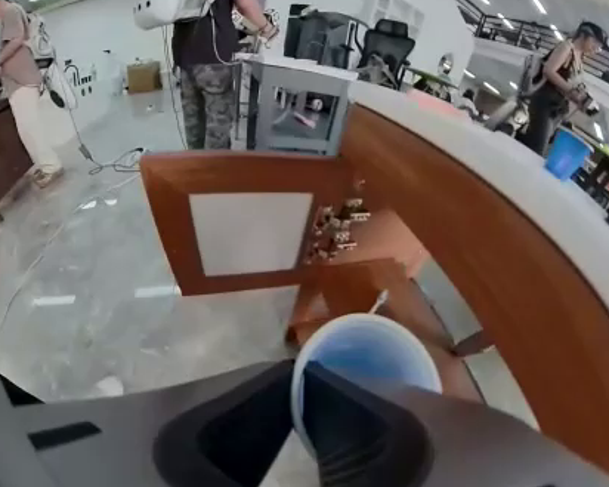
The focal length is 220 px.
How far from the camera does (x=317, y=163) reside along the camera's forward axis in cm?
28.1

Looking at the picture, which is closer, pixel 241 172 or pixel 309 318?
pixel 241 172

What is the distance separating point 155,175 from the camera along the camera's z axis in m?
0.226

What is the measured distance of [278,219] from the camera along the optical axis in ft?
1.091

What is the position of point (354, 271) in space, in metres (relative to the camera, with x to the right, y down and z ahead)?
(0.110, 0.062, 0.486)

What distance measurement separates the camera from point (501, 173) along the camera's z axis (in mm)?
111

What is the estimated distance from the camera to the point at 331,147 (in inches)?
42.26

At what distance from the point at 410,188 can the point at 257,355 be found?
730 millimetres

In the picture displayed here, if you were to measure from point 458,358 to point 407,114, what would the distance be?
0.447m

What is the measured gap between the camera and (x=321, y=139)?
1068 mm

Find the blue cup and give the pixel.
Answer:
(365,369)

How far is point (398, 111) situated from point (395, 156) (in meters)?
0.044

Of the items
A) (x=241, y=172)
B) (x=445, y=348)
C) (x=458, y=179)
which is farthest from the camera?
(x=445, y=348)

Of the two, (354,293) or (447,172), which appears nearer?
(447,172)

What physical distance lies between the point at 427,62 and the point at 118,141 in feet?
15.805

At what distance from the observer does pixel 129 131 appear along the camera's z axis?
1.877 metres

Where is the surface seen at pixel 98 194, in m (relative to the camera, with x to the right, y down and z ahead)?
(-1.336, -0.327, 1.126)

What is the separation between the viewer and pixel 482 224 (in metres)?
0.125
